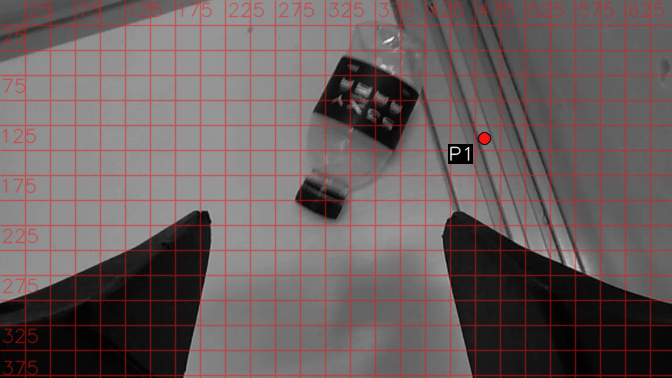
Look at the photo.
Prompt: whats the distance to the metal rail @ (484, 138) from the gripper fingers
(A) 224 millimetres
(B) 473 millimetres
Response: (A) 224 millimetres

